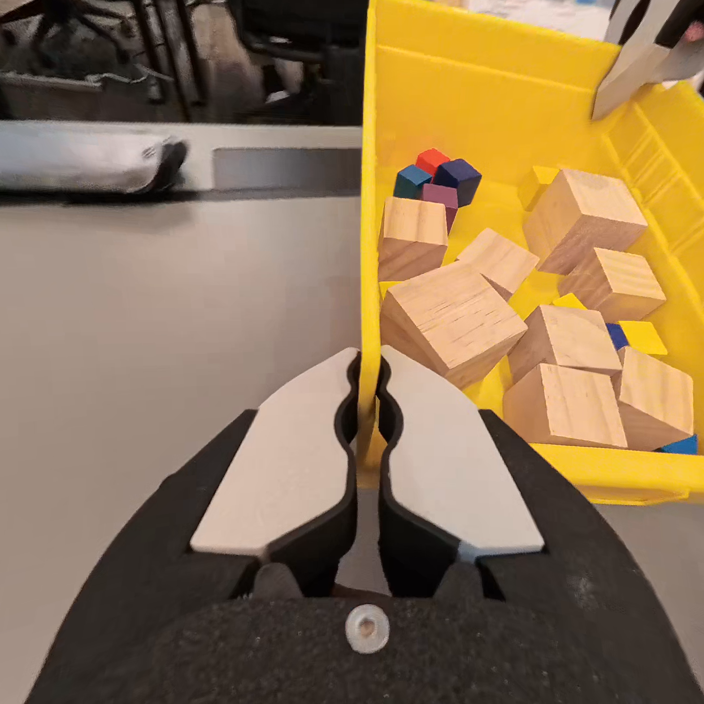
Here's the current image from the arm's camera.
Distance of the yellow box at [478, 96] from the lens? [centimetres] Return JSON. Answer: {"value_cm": 28}
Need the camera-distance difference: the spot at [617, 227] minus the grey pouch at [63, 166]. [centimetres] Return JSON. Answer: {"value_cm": -17}
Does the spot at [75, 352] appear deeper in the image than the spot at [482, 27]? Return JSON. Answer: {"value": true}
